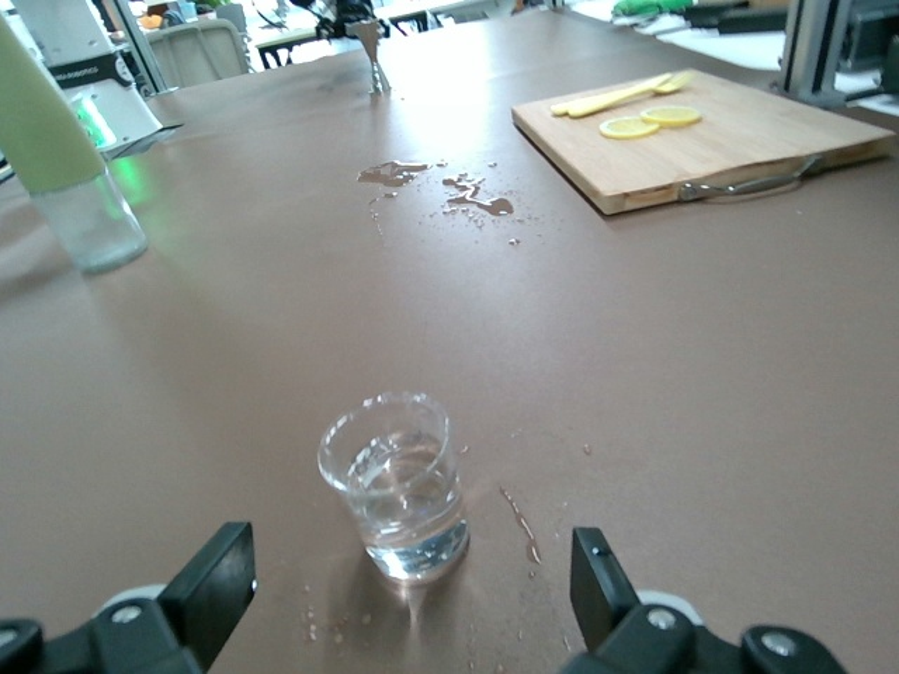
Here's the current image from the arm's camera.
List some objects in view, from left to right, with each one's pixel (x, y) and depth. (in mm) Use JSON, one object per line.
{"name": "green bottle", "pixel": [42, 139], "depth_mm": 470}
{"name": "clear shot glass", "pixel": [92, 219], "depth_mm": 517}
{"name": "gray office chair", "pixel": [190, 54], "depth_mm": 2322}
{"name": "clear shot glass", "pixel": [392, 459], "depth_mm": 231}
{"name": "yellow knife", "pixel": [592, 104], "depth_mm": 614}
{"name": "lemon slice", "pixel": [622, 127], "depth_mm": 544}
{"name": "lemon slice", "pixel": [673, 115], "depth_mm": 543}
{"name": "wooden cutting board", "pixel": [745, 134], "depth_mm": 485}

